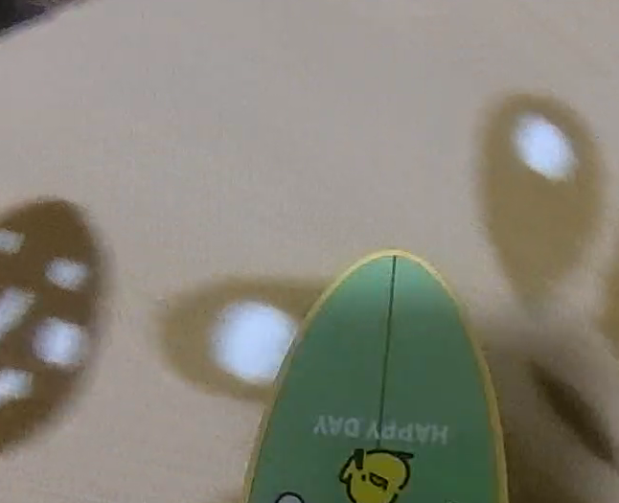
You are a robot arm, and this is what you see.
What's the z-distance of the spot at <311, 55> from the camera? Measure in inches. Approximately 10.6 inches.
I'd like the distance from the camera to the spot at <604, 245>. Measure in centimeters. Around 18.0 centimeters.
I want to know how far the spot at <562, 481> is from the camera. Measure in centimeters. It's about 14.3 centimeters away.
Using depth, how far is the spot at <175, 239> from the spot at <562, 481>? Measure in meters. About 0.159 meters.
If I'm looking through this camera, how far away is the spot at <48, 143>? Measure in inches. Its depth is about 11.0 inches.
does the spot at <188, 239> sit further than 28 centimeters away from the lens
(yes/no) No.
